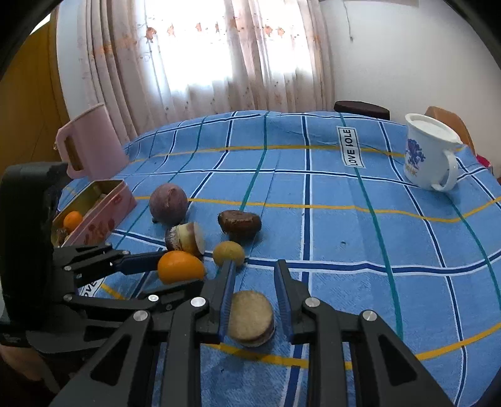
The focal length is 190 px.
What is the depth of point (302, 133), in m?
0.317
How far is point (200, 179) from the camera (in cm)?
29.6
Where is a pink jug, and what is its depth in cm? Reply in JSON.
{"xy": [100, 147], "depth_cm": 37.2}
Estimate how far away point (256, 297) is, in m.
0.111
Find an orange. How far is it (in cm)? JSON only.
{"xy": [176, 266], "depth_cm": 14.1}
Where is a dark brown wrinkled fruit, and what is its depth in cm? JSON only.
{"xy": [240, 225], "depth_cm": 17.4}
